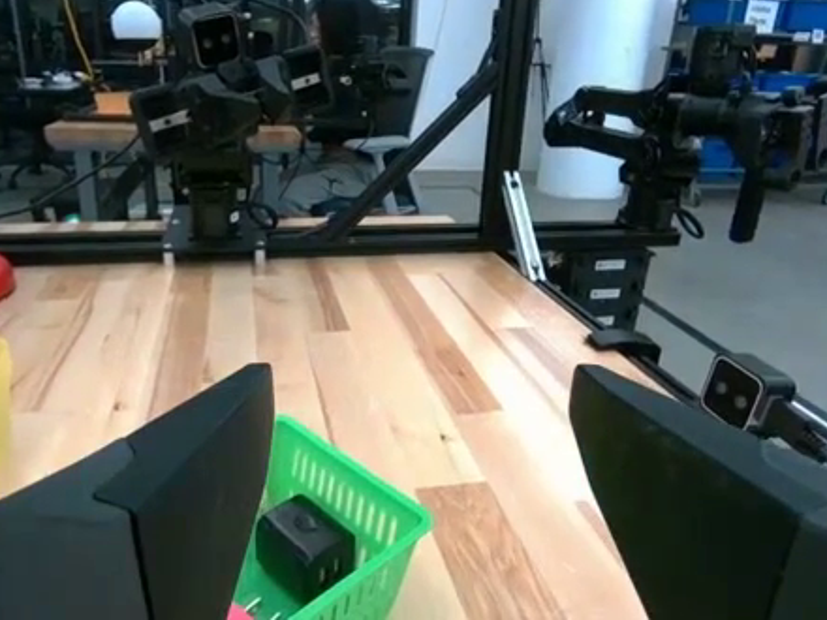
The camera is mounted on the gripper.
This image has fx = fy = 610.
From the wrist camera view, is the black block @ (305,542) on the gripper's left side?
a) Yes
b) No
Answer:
a
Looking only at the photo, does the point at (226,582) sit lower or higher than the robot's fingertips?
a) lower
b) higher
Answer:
a
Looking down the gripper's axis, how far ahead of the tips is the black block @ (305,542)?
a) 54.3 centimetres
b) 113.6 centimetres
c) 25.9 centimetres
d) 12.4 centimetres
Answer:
d
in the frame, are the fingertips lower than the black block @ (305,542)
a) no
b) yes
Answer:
a
